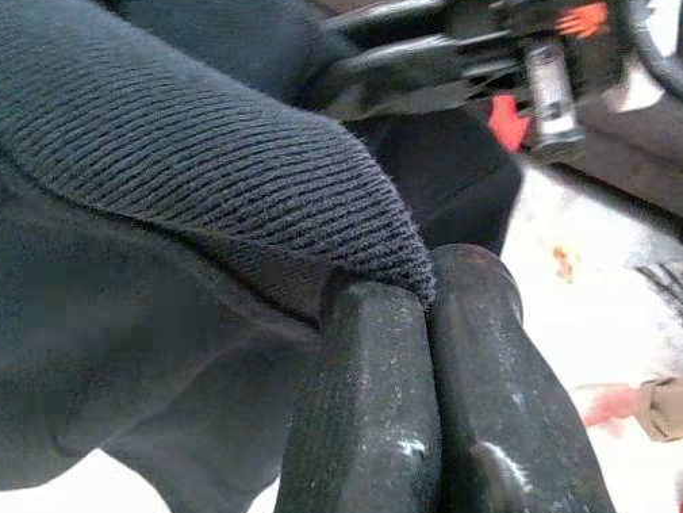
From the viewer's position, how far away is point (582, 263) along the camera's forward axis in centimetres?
112.1

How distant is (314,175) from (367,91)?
0.125 metres

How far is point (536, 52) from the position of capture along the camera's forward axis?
177mm

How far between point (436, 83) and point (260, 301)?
4.94 inches

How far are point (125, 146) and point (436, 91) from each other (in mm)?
139

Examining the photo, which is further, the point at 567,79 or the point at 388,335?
the point at 567,79

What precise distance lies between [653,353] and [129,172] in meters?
1.184

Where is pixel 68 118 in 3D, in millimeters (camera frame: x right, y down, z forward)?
(-41, -21, 84)

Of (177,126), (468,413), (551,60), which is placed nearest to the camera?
(468,413)

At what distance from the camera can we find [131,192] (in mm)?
79

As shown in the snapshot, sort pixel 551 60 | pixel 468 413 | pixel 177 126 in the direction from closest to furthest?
pixel 468 413
pixel 177 126
pixel 551 60

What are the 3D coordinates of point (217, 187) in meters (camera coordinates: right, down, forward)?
(-0.017, -0.009, 0.076)

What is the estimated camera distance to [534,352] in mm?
66

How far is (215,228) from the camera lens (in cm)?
7.7

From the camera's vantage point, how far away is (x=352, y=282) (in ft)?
0.243

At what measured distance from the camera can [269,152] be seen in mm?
77

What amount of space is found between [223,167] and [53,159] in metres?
0.027

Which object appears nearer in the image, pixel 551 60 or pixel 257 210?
pixel 257 210

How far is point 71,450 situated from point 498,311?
16.9cm

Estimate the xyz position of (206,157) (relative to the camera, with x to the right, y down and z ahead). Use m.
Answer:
(-0.019, -0.014, 0.077)

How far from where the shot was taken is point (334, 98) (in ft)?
0.631

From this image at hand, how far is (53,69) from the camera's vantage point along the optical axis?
0.299 ft
